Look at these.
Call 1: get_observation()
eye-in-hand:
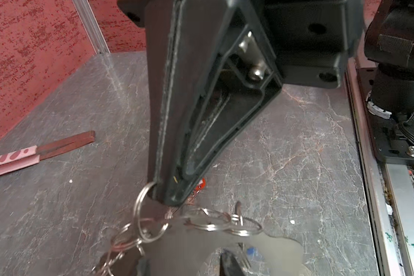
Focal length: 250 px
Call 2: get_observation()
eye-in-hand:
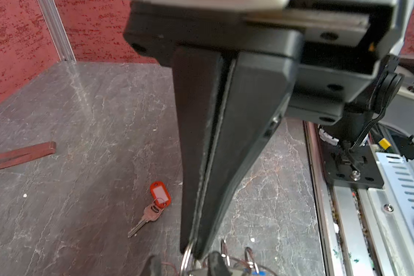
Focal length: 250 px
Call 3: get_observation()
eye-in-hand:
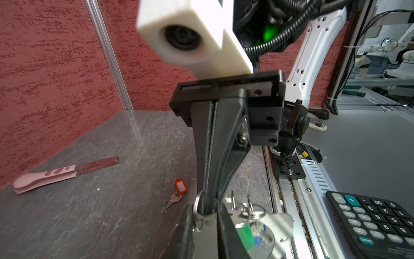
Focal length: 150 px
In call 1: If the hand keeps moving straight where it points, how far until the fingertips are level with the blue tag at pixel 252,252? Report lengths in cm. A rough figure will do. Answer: Projected onto the approach axis, the distance from the fingertips to the blue tag at pixel 252,252 comes to 12 centimetres.
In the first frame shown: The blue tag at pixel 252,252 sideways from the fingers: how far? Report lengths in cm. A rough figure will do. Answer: The left/right displacement of the blue tag at pixel 252,252 relative to the tool tip is 8 centimetres right.
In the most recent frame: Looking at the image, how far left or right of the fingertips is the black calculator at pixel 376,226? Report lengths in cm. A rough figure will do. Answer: Seen from the wrist camera, the black calculator at pixel 376,226 is offset from the fingertips by 29 centimetres right.
